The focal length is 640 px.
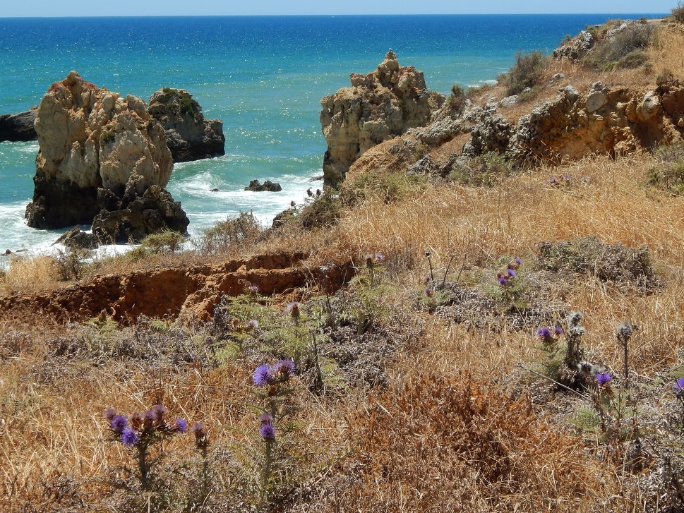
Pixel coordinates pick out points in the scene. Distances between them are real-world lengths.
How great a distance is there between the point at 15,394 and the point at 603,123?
36.4ft

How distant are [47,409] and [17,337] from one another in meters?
1.82

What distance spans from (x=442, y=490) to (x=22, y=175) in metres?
32.9

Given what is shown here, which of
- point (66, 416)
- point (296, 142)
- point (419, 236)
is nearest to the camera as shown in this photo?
point (66, 416)

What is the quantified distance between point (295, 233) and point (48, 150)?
17739 mm

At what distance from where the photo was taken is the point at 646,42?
48.3 ft

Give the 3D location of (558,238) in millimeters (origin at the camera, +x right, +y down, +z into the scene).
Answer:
(2256, -192, 6700)

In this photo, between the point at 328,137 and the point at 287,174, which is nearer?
the point at 328,137

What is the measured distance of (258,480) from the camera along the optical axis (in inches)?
112

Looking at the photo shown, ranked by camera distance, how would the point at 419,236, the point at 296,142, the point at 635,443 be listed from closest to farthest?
the point at 635,443 < the point at 419,236 < the point at 296,142

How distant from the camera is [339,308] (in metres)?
5.04

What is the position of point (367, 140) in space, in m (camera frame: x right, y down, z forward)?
(0.77, -3.52, 19.51)

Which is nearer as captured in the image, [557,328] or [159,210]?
[557,328]

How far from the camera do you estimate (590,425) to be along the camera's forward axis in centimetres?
315

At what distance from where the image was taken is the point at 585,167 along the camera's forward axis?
33.9ft

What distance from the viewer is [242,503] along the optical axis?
2.76 meters

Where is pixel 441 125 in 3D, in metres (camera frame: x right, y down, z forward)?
(2.25, -2.96, 14.53)

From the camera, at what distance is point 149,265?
7.08 meters

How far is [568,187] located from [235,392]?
6.29 meters

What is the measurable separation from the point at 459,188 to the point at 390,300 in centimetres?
462

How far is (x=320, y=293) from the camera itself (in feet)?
20.6

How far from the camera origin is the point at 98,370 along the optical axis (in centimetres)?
444

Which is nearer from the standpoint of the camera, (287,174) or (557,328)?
(557,328)
